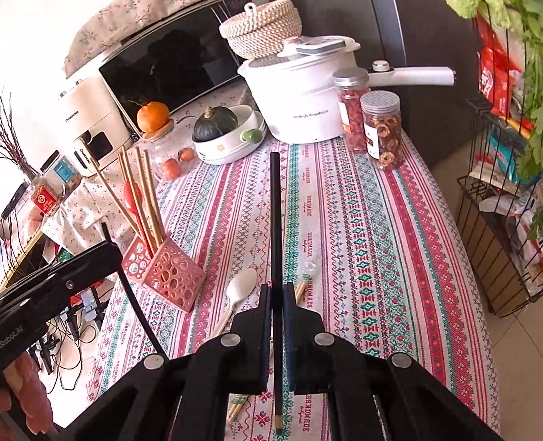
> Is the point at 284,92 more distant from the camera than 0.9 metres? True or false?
False.
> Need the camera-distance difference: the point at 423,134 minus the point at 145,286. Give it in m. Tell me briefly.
Approximately 0.310 metres.
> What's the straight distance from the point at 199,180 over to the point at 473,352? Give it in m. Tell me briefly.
0.567 metres or so.
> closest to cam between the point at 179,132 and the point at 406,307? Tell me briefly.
Closer: the point at 406,307
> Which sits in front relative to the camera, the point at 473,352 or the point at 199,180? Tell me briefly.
I'd say the point at 473,352.
